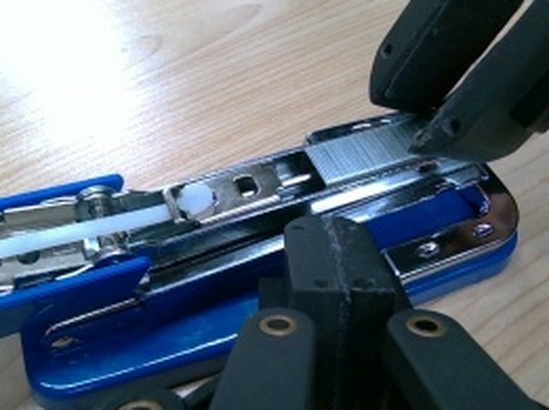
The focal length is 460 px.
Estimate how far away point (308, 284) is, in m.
0.074
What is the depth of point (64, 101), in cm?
15.9
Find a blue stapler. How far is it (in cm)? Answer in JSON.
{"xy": [95, 268], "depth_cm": 8.8}
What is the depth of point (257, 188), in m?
0.102
